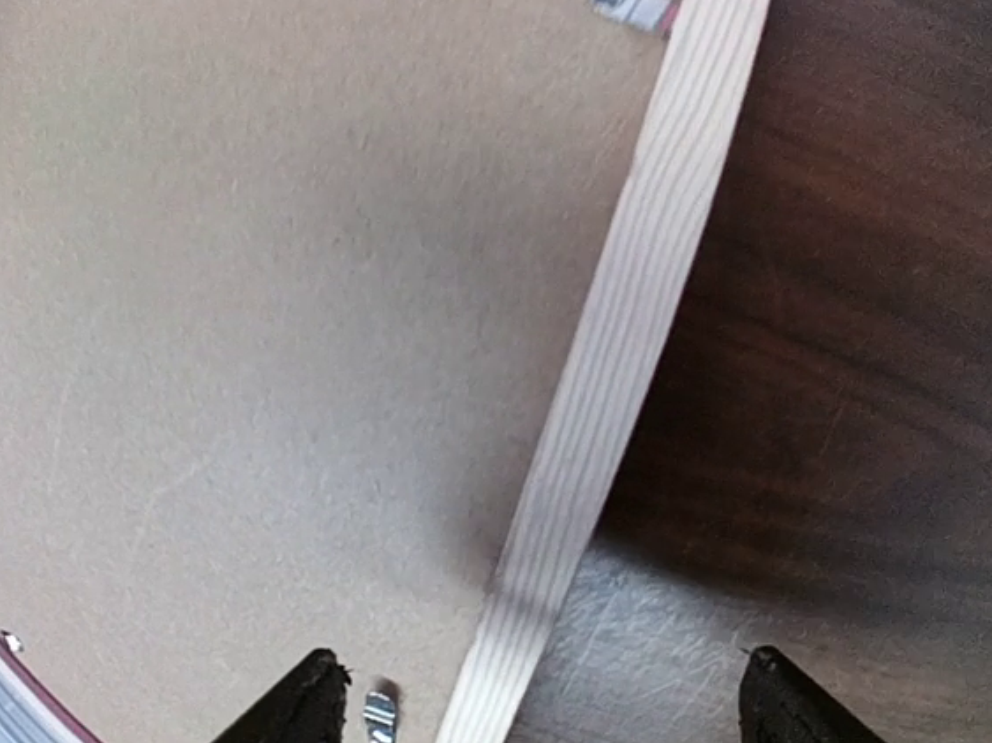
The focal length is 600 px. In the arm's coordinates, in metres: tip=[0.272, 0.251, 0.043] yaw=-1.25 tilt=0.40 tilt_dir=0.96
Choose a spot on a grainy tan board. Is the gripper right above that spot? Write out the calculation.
Grainy tan board: pixel (698, 92)
Where the gripper would land: (580, 604)
Error right in the image ≈ 0.025 m
Error up in the image ≈ 0.101 m
Image right, in the arm's axes = (cos(yaw), sin(yaw)) = (cos(-1.25), sin(-1.25)) = (0.315, -0.949)
Image up, in the arm's axes = (-sin(yaw), cos(yaw)) = (0.949, 0.315)
Move = error right × image right + error up × image up = 0.025 × (0.315, -0.949) + 0.101 × (0.949, 0.315) = (0.104, 0.008) m
Target = tip + move = (0.272, 0.251) + (0.104, 0.008) = (0.376, 0.259) m
Distance to move = √(0.104² + 0.008²) = 0.104 m
Lined up (within 0.02 m)? 0.104 ≥ 0.02, so no
